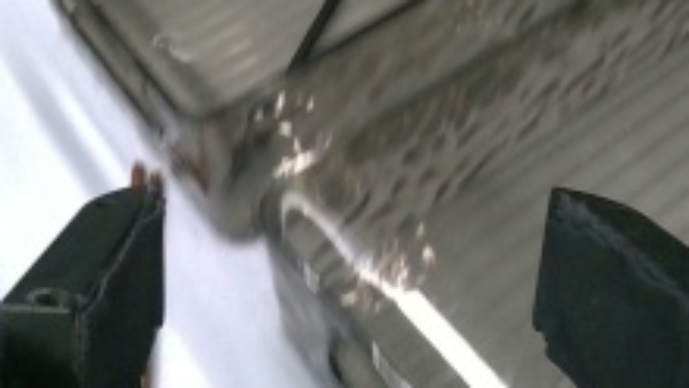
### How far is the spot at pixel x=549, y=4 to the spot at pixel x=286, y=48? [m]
~0.107 metres

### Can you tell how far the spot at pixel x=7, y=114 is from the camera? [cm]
~27.7 centimetres

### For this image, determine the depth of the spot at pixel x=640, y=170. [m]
~0.261 metres

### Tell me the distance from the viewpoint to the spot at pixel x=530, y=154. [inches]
~10.4 inches

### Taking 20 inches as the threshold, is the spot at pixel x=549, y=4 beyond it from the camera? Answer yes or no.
No

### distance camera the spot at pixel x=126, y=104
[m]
~0.255 metres

